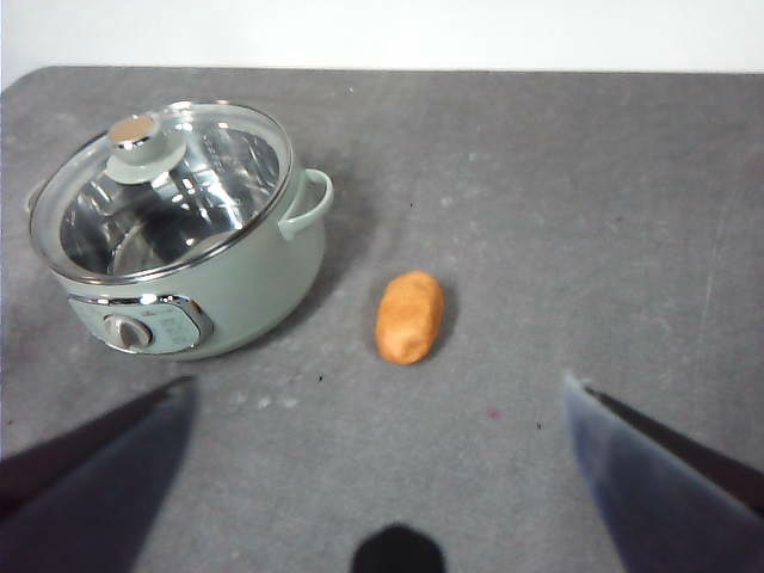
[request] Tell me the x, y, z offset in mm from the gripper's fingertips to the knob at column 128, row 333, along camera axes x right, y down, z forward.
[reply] (-217, 14, 312)
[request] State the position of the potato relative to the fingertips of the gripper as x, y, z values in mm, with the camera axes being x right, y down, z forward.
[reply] (16, -2, 324)
